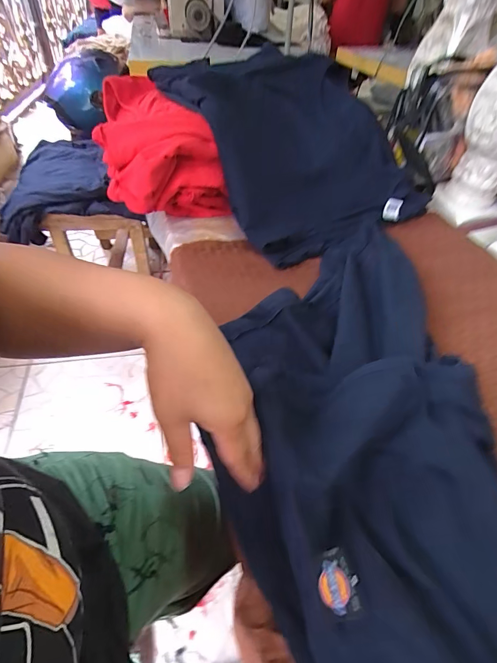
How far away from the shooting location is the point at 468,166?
0.678 meters

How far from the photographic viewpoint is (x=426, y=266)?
1.698ft

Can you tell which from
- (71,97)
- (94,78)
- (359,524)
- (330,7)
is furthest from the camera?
(330,7)

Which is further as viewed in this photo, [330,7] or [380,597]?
[330,7]

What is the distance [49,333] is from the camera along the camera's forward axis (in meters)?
0.255

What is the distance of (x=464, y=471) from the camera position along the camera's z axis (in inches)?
11.87

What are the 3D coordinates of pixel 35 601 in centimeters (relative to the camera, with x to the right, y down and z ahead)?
(-12.8, 16.2, 21.1)

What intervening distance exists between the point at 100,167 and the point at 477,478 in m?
1.168

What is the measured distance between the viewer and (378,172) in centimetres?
64.9

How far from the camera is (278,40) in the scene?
1082 mm

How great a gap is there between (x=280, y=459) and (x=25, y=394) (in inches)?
43.29

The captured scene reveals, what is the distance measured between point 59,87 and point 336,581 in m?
1.601

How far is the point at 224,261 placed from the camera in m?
0.531

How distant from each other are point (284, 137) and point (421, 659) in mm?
667

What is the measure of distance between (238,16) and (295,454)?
1.399 m

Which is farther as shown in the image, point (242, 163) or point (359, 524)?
point (242, 163)

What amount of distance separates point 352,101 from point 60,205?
773 mm

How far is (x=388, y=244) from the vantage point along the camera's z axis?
0.508m

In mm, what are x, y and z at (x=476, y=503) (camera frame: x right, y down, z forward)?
(189, 142, 292)

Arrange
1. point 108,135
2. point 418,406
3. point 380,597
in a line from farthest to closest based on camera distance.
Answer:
point 108,135
point 418,406
point 380,597

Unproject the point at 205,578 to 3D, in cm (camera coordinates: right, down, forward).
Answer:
(-5.5, 31.8, 45.3)

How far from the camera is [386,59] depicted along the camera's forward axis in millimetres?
1040

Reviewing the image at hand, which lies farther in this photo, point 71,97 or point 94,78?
point 71,97
